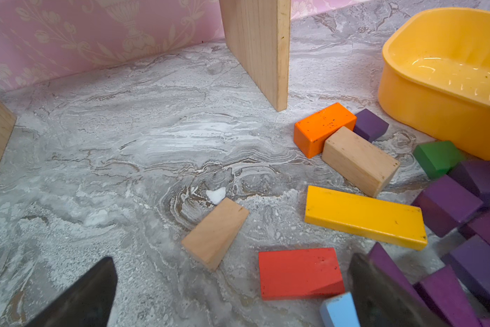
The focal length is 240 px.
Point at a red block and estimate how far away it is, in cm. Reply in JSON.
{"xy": [297, 273], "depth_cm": 17.8}
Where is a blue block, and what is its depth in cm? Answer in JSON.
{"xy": [337, 308], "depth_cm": 15.0}
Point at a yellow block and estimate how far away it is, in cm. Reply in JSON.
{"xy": [379, 220], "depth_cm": 19.5}
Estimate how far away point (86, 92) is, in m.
0.41
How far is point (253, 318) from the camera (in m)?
0.18
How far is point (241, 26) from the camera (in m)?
0.33
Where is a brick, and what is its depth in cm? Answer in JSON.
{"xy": [447, 203], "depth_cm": 18.3}
